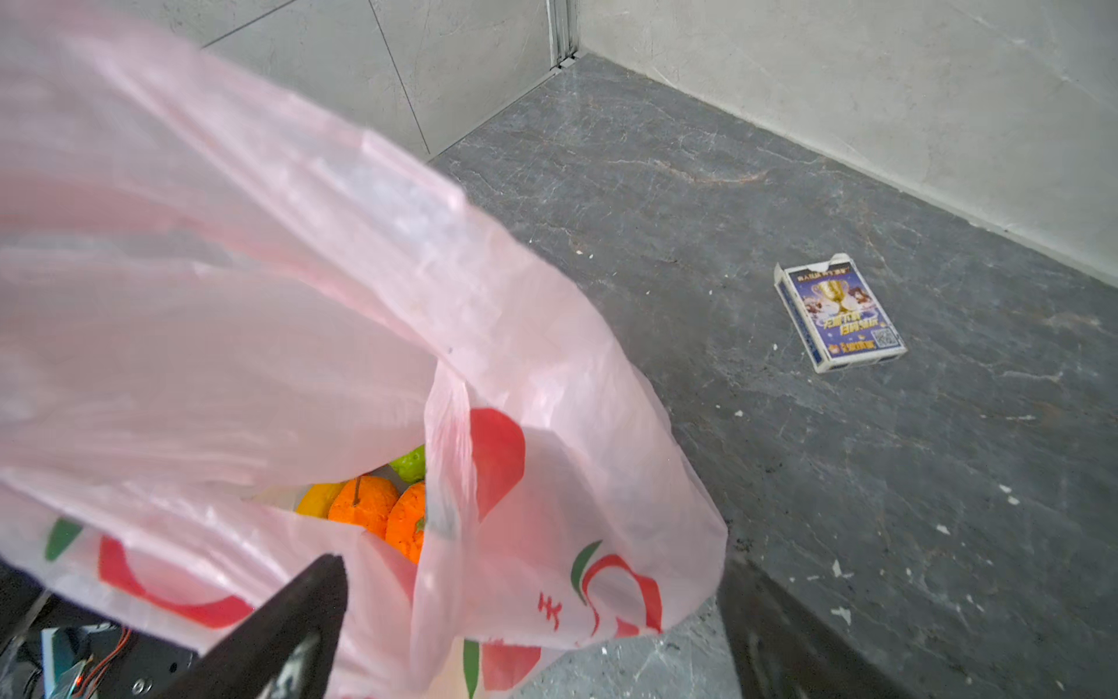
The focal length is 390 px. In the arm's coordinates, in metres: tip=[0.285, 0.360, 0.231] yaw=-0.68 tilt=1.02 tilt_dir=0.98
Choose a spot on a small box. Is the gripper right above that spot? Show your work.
Small box: pixel (848, 333)
Where the gripper would land: (573, 593)
Offset right in the image ~ 0.233 m
Offset up in the image ~ 0.169 m
Image right, in the arm's axes = (cos(yaw), sin(yaw)) = (cos(-0.68), sin(-0.68)) = (0.778, -0.629)
Image up, in the arm's axes = (-sin(yaw), cos(yaw)) = (0.629, 0.778)
Move = offset right * image right + offset up * image up = 0.233 * (0.778, -0.629) + 0.169 * (0.629, 0.778) = (0.288, -0.015) m
Goal = tip + move = (0.285, 0.360) + (0.288, -0.015) = (0.573, 0.345) m
Length of the move = sqrt(0.288**2 + (-0.015)**2) = 0.288 m
Lined up (within 0.02 m)? 0.288 >= 0.02, so no
